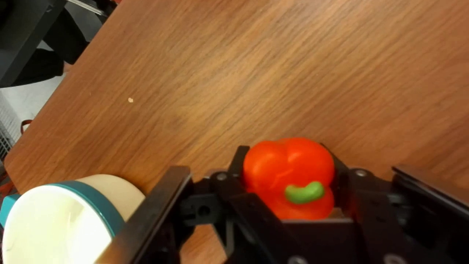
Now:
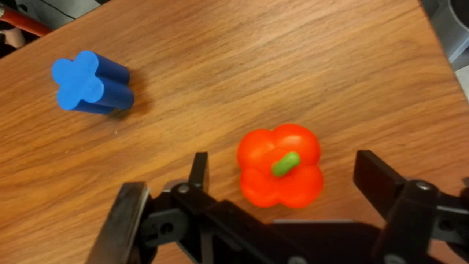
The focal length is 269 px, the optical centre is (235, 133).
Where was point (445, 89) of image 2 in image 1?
out of view
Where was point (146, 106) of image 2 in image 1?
out of view
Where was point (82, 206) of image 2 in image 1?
[276, 85]
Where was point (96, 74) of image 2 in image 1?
out of view
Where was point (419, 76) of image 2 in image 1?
out of view
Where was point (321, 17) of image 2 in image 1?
out of view
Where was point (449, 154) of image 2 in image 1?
out of view
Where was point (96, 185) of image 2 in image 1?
[285, 56]
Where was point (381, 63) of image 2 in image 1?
out of view
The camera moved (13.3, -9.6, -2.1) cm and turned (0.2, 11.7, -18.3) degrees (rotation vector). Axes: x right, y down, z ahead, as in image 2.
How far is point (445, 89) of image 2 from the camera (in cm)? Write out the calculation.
In image 1: out of view, so can't triangulate
Depth ~ 19.8 cm
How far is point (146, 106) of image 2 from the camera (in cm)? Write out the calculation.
In image 1: out of view, so can't triangulate
Depth ~ 22.7 cm
